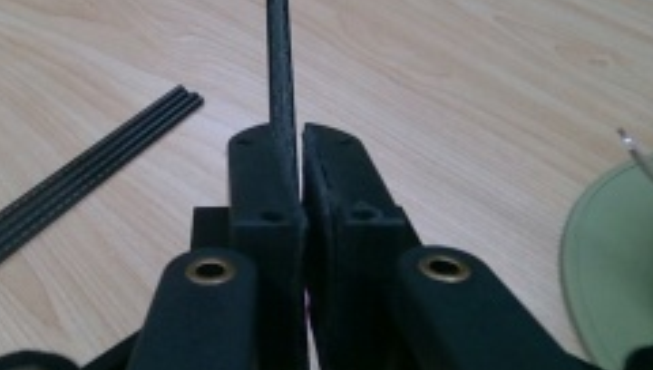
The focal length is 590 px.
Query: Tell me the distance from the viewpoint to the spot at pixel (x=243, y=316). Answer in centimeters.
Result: Approx. 6.3 cm.
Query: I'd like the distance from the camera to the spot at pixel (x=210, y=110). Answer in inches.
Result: Approx. 12.3 in.
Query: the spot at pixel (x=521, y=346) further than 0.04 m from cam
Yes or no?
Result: Yes.
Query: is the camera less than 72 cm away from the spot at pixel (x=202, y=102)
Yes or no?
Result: Yes.
